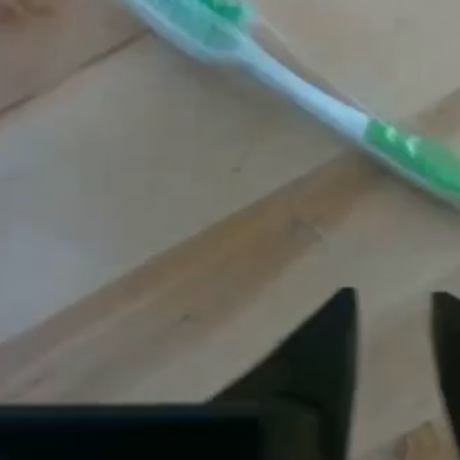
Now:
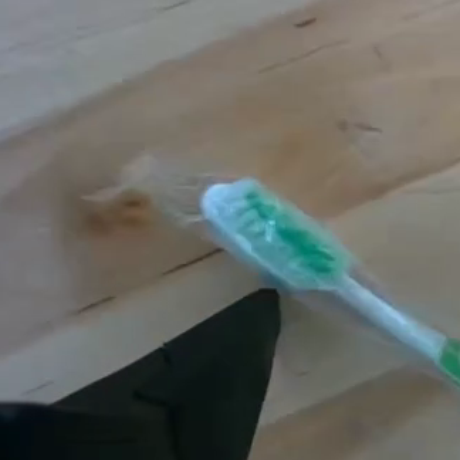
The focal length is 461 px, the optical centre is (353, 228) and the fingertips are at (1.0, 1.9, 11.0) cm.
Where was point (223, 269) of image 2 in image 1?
[151, 57]
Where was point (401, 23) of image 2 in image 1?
out of view
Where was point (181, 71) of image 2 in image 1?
out of view
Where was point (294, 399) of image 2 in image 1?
[226, 203]
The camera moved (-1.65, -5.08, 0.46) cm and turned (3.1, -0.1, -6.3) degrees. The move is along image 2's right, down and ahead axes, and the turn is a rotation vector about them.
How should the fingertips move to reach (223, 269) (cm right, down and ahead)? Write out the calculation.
Same point in image 1: (151, 57)
Lens distortion: small
With the camera's turn undone = (151, 57) rotated by (-3.1, 0.1, 6.3) degrees = (174, 64)
Shift in y = 64 - 269 = -205 px
Pixels from centre = 64 - 228 = -164 px
Depth = (focal length · move down - pixels from centre · move ahead) / shift = (461 · (-5.08) - (-164) · 0.46) / (-205) = (-2341.88 - (-75.44)) / (-205) = -2266.44 / (-205) = 11.1 cm
Right of the camera = (x - centre x) · depth / focal length = (223 - 353) · 11.1 / 461 = -3.1 cm
Down from the camera = (y - centre y) · depth / focal length = (269 - 228) · 11.1 / 461 = 1.0 cm
From the fingertips = (right, down, depth) - fingertips = (-3.1, 1.0, 11.1) - (1.0, 1.9, 11.0) = (-4.1, -0.9, 0.1) cm
Between the fingers? maybe
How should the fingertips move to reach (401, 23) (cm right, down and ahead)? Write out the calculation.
Same point in image 1: out of view, so can't triangulate
Depth by eye ≈ 10.3 cm
Right of the camera = (x - centre x) · depth / focal length = (401 - 353) · 10.3 / 461 = 1.1 cm
Down from the camera = (y - centre y) · depth / focal length = (23 - 228) · 10.3 / 461 = -4.6 cm
From the fingertips = (right, down, depth) - fingertips = (1.1, -4.6, 10.3) - (1.0, 1.9, 11.0) = (0.1, -6.5, -0.7) cm
Between the fingers? no
